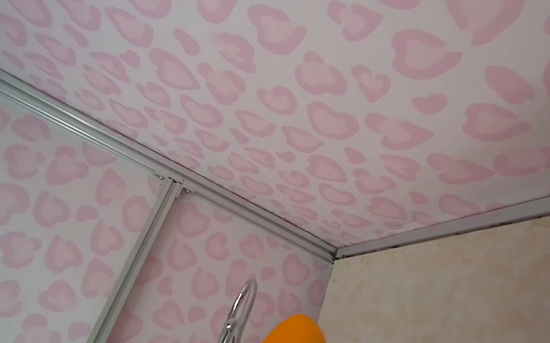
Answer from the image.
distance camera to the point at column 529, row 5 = 28.5 centimetres
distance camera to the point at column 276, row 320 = 83.3 centimetres
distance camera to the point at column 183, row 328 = 76.2 centimetres
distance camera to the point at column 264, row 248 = 86.5 centimetres
